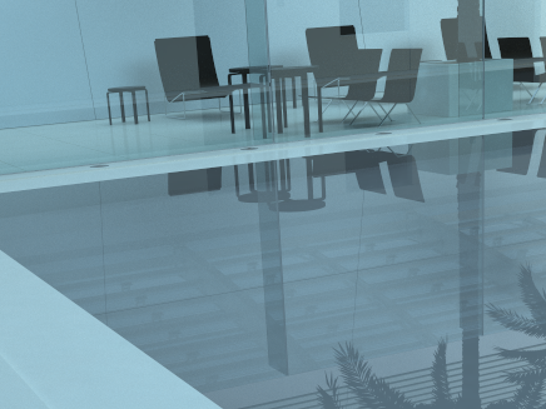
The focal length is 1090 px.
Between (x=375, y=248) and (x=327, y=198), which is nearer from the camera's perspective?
(x=375, y=248)

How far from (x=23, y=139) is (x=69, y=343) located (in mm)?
6722

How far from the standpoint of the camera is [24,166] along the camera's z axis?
1142 centimetres

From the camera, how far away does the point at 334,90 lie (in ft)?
42.2

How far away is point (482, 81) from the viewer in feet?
45.0

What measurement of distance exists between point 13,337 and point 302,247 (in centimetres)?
232

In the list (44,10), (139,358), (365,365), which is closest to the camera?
(365,365)

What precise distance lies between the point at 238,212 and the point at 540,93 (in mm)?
6857

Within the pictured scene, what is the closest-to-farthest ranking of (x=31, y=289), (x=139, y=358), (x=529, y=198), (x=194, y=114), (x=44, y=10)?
(x=139, y=358), (x=31, y=289), (x=529, y=198), (x=44, y=10), (x=194, y=114)

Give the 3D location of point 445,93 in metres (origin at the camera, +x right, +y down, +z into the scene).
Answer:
(2.05, -1.29, 13.49)

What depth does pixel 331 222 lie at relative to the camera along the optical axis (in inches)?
305

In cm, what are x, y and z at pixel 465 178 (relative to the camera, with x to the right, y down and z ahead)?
(162, -21, 940)

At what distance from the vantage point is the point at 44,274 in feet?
21.6

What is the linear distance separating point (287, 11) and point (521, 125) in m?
3.05

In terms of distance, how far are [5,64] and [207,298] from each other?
20.5 ft

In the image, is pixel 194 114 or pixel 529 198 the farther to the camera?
pixel 194 114

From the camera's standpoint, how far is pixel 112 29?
11.7 meters

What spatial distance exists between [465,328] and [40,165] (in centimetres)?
743

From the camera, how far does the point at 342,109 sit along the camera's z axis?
509 inches

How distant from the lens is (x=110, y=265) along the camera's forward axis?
6.72 meters

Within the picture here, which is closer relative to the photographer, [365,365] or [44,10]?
[365,365]

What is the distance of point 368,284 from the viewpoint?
5814 millimetres

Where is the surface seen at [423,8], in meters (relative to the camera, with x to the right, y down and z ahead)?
(1.74, -2.21, 13.22)
